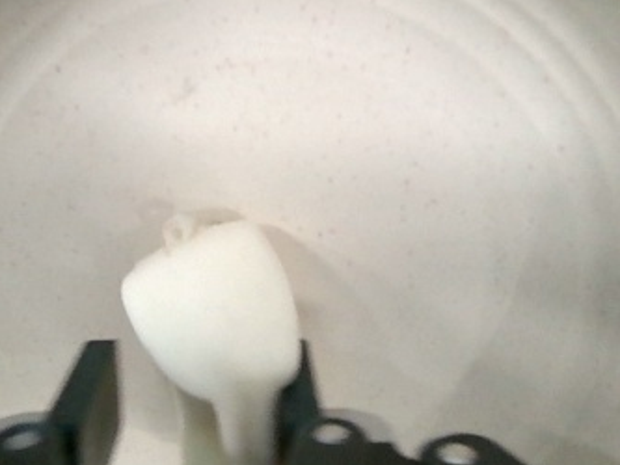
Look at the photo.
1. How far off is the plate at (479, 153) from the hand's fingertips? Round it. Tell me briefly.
The plate at (479, 153) sits 9 centimetres from the gripper's fingertips.
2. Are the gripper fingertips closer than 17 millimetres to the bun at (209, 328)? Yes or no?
No.
